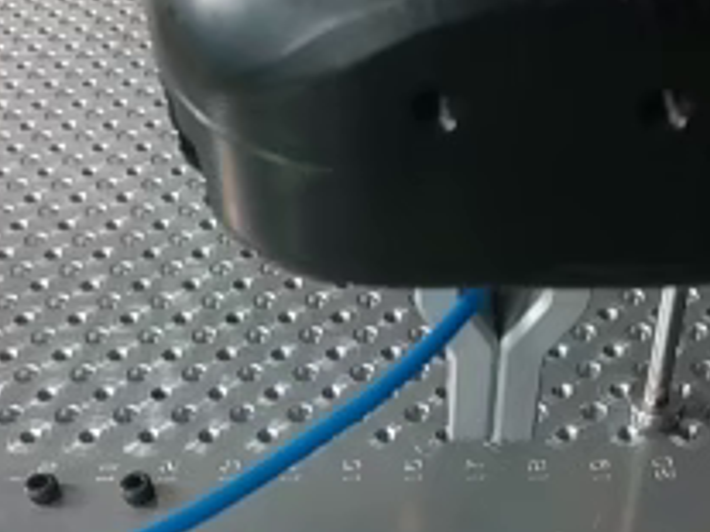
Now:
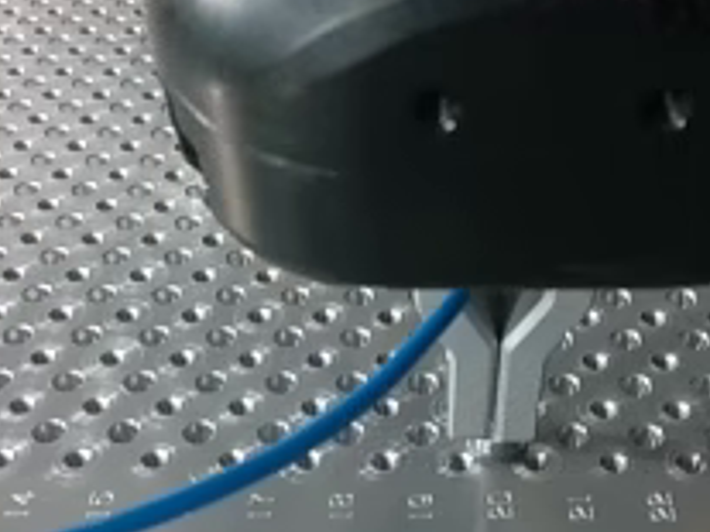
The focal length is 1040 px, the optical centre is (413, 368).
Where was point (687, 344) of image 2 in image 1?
out of view
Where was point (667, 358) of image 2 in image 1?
out of view
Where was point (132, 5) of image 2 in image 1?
hidden
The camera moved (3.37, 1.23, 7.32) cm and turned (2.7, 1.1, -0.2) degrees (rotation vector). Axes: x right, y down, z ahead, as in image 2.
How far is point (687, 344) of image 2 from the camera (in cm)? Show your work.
Match in image 1: out of view, so can't triangulate
Estimated depth: about 31.0 cm
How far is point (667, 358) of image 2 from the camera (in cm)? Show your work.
Match in image 1: out of view, so can't triangulate
Estimated depth: about 30.3 cm
